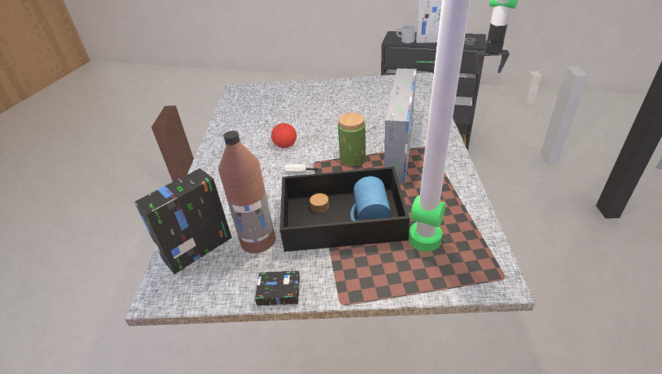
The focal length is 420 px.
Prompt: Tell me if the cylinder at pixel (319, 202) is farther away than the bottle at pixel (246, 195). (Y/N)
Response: Y

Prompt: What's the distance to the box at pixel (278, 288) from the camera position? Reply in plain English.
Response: The depth at the box at pixel (278, 288) is 894 millimetres.

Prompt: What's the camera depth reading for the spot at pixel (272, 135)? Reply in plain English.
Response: Judging by eye, the spot at pixel (272, 135) is 1317 millimetres from the camera.

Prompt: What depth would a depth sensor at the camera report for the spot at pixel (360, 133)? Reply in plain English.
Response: The range from the camera to the spot at pixel (360, 133) is 1178 millimetres.

